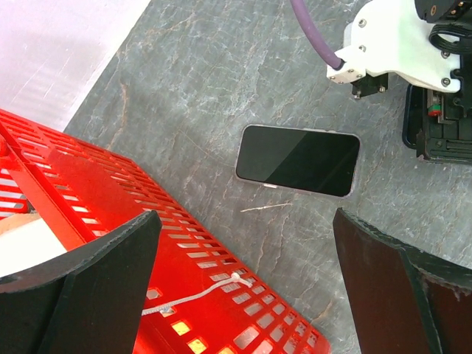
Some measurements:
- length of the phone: 145 mm
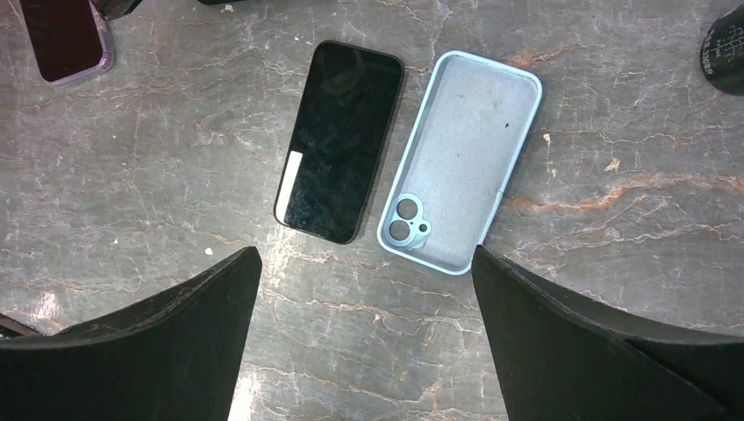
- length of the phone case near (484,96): 154 mm
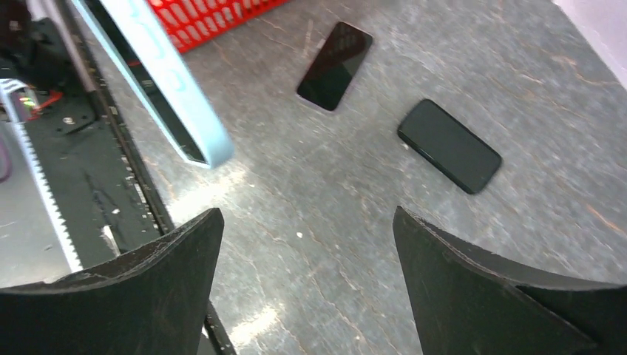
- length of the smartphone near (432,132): 151 mm
